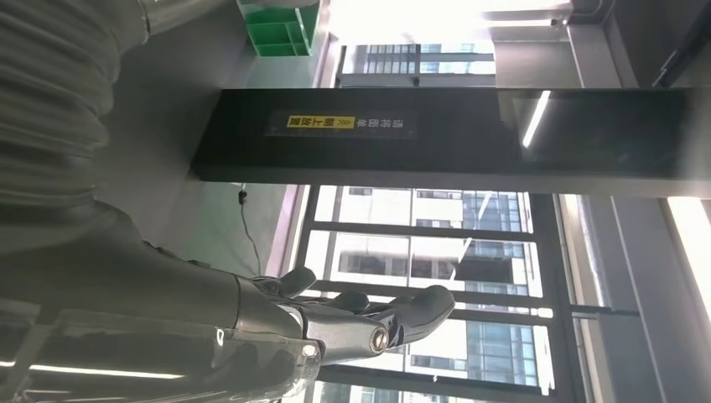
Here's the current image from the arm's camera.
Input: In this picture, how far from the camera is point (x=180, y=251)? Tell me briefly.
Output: The range from the camera to point (x=180, y=251) is 0.494 meters.
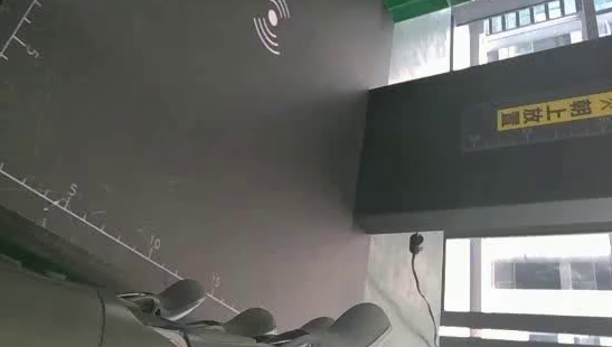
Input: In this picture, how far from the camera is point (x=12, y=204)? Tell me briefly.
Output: The range from the camera to point (x=12, y=204) is 0.168 meters.
